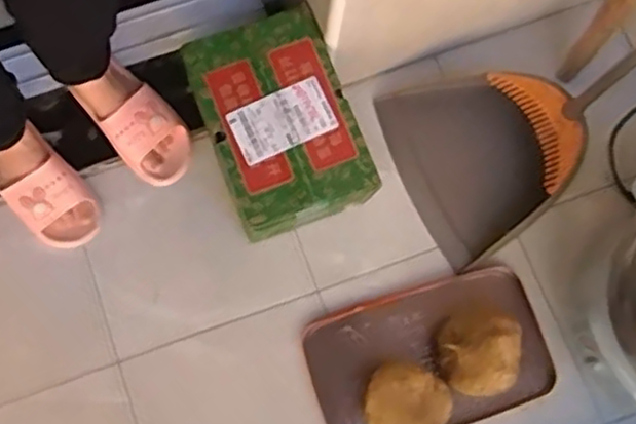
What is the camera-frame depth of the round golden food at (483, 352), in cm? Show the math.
Edge pixels: (477, 306), (477, 397)
True size parallel to the image plane ≈ 11.9 cm
Size in pixels = 397 − 306 = 91 px
Focal length ≈ 720 px
Distance = focal length × true size ÷ size in pixels = 720 × 11.9 ÷ 91 = 94.2 cm
